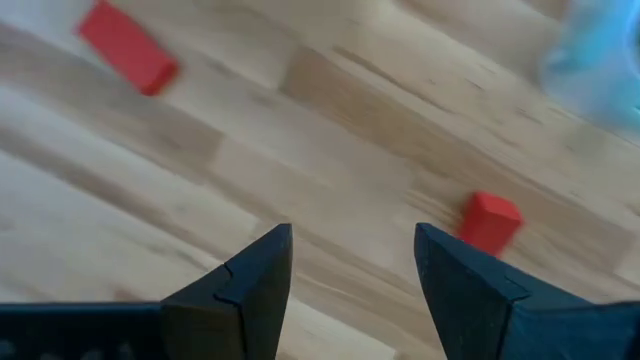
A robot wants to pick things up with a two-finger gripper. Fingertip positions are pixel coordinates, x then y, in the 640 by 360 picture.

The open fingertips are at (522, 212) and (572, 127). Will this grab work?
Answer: No

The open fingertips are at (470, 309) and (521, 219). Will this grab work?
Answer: No

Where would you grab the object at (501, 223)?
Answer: [[468, 267], [507, 170]]

